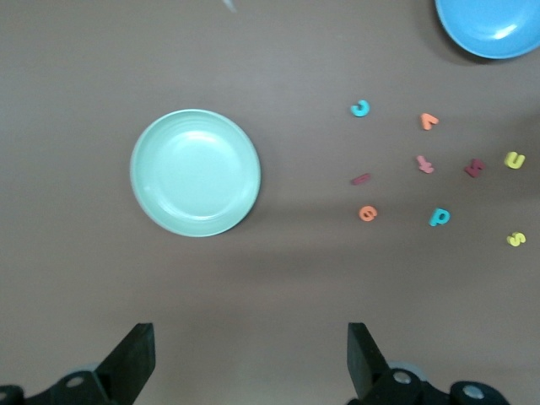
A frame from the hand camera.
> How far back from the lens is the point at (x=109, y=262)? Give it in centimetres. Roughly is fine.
Depth: 56 centimetres.
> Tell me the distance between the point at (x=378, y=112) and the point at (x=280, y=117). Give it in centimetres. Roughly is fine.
About 15 centimetres, straight-line.
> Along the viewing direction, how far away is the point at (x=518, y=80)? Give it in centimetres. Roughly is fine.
About 50 centimetres from the camera.
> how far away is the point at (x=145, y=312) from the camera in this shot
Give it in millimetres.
Roughly 577 millimetres.
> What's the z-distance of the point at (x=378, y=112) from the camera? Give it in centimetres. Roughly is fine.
Somewhere near 51 centimetres.
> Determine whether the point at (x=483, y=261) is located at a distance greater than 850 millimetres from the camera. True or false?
false
